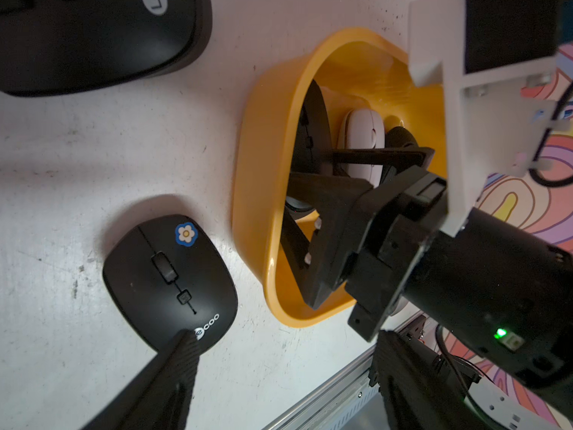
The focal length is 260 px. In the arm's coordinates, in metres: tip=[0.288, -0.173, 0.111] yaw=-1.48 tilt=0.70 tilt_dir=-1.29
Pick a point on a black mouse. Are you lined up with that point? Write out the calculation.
Black mouse: at (166, 275)
Spot straight below the gripper: (203, 257)
Error right in the image ≈ -0.021 m
Error up in the image ≈ -0.002 m
Image right, in the arm's axes = (cos(yaw), sin(yaw)) = (cos(-1.48), sin(-1.48)) = (0.091, -0.996)
Image up, in the arm's axes = (-sin(yaw), cos(yaw)) = (0.996, 0.091)
Move = error right × image right + error up × image up = -0.021 × (0.091, -0.996) + (-0.002) × (0.996, 0.091) = (-0.004, 0.021) m
New position = tip + move = (0.288, -0.173) + (-0.004, 0.021) = (0.284, -0.152) m
Length of the move = √((-0.004)² + 0.021²) = 0.021 m
Lined up (within 0.02 m)? 0.021 ≥ 0.02, so no
